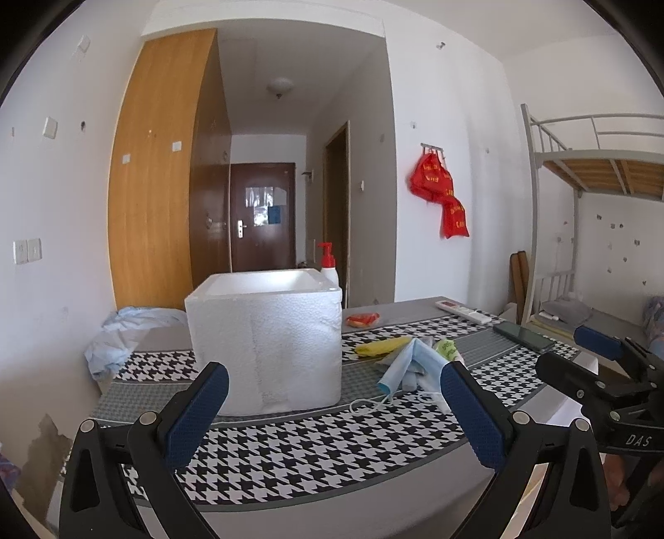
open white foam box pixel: column 266, row 340
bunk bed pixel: column 536, row 207
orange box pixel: Not visible
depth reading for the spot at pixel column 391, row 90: 133 cm
